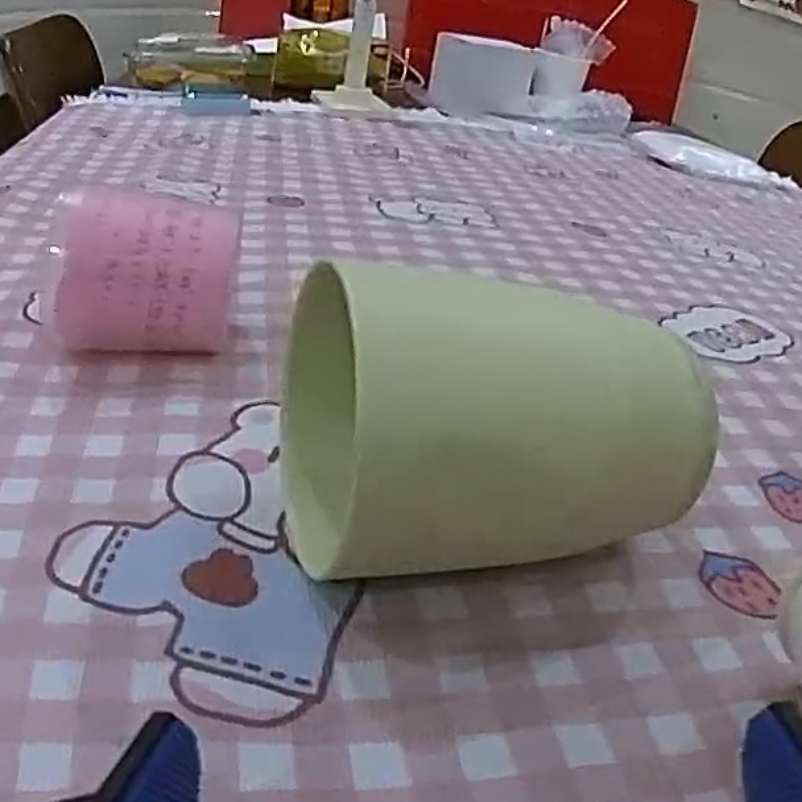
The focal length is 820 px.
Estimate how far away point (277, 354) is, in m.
0.303
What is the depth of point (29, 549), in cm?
19.5
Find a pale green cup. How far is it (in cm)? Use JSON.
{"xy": [488, 425], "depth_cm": 17.2}
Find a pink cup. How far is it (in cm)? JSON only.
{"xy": [145, 272], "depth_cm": 25.4}
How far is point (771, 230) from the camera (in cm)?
64.9
